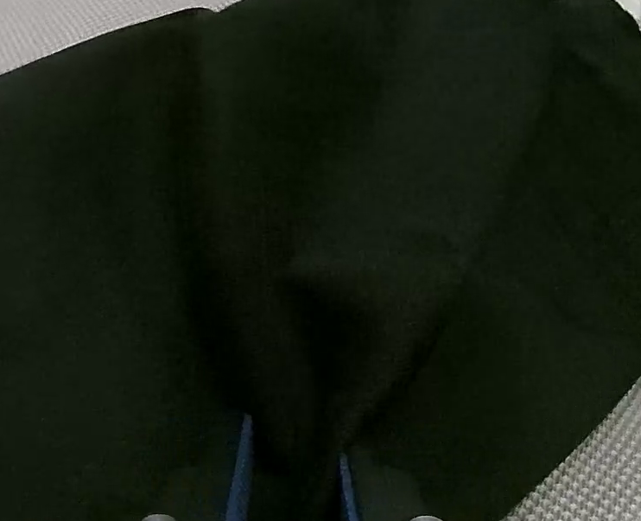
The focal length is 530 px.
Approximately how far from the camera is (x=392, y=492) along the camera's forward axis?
0.087m

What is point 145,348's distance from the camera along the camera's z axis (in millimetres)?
123

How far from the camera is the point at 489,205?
0.526ft

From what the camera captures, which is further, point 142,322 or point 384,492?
point 142,322

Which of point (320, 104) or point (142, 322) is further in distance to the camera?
point (320, 104)

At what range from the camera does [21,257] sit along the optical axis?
0.426ft

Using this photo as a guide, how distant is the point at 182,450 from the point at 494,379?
82mm

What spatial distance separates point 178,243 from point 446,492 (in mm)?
93

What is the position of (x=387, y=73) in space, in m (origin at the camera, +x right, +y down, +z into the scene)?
(0.023, -0.063, 0.171)

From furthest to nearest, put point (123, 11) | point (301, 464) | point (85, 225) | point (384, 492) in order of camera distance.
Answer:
point (123, 11)
point (85, 225)
point (301, 464)
point (384, 492)

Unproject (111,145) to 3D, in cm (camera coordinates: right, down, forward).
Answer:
(-6.3, -3.6, 15.1)

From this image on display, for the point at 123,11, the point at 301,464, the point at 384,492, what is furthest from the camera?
the point at 123,11

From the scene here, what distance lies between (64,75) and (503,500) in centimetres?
19.1

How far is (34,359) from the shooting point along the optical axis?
0.382 ft

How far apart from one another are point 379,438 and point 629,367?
0.095 m

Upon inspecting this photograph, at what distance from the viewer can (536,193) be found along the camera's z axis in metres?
0.180

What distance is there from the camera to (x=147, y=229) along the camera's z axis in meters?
0.139

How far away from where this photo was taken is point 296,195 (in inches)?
5.79

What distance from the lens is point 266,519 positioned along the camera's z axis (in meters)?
0.105

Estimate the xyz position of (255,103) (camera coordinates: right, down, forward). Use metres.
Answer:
(-0.020, -0.048, 0.159)

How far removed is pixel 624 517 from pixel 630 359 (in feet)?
0.175

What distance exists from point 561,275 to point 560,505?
7.5 cm

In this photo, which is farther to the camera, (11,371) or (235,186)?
(235,186)
